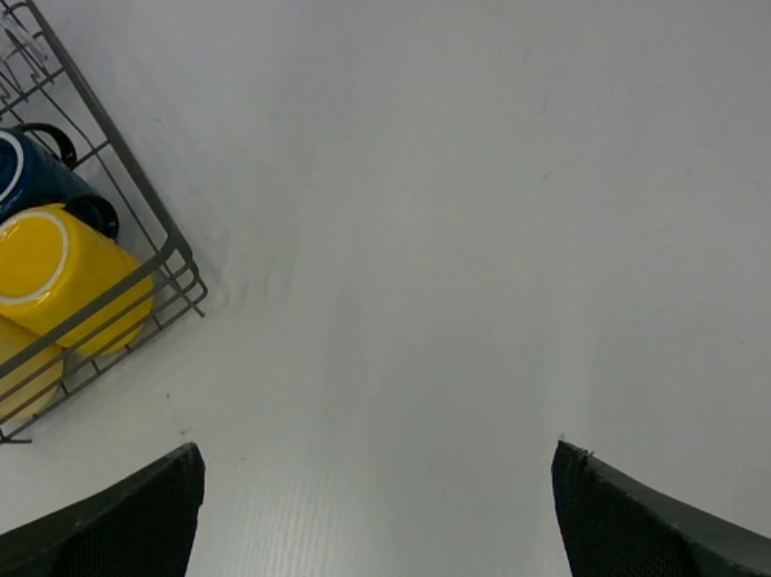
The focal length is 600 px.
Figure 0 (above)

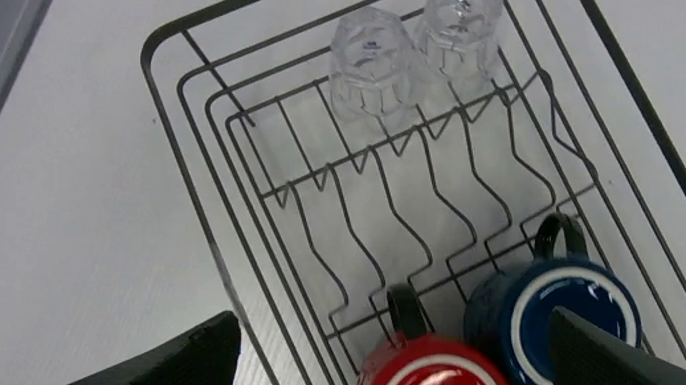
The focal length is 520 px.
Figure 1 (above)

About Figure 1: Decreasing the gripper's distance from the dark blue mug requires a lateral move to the right.
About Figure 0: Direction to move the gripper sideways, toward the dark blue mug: left.
